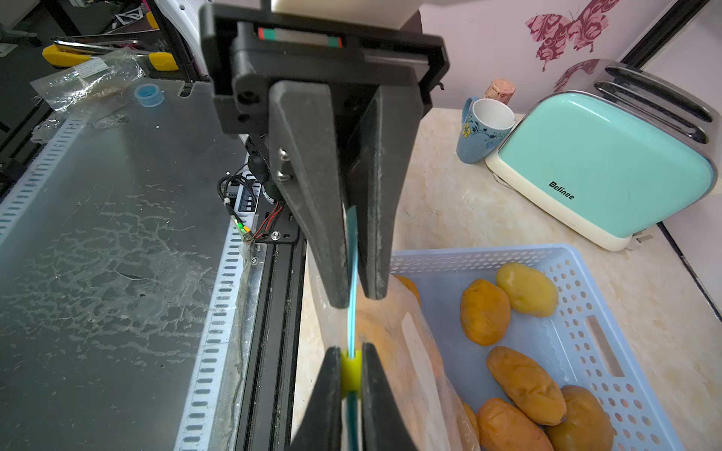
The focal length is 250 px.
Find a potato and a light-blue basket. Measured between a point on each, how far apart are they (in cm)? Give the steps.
Potato: at (527, 384), depth ≈ 30.4 cm
Light-blue basket: at (575, 342), depth ≈ 36.4 cm
Offset across the image ≈ 11.3 cm
Depth offset = 36.4 - 30.4 = 6.0 cm
Distance = √(offset across the image² + depth offset²) = √(11.3² + 6.0²) = 12.8 cm
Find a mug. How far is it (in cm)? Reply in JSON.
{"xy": [487, 116], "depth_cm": 50.1}
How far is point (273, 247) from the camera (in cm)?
42.8
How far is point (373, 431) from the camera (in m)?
0.061
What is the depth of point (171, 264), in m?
0.398
